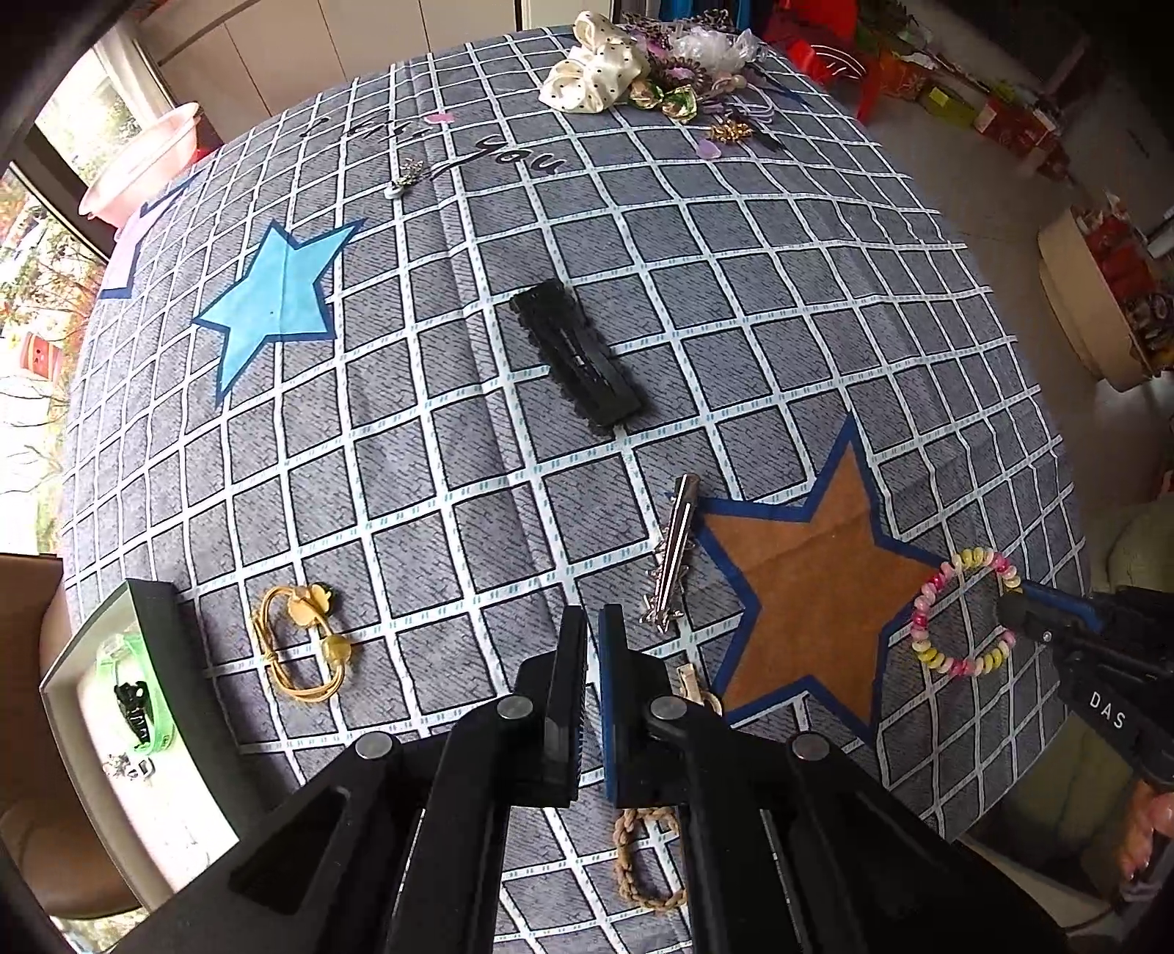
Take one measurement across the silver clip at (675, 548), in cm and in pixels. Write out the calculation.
True span ≈ 7.2 cm
Edges: (659, 629), (691, 473)
Span in pixels = √((691 − 659)² + (629 − 473)²) = 159 px
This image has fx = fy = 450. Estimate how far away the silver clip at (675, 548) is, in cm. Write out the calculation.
Distance from the camera = focal length × true span / span in pixels = 450 × 7.2 / 159 = 20.4 cm
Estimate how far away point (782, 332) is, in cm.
22.3
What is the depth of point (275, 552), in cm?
19.8
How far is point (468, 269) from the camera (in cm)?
22.5
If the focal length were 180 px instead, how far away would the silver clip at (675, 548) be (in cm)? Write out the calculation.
Distance from the camera = focal length × true span / span in pixels = 180 × 7.2 / 159 = 8.2 cm
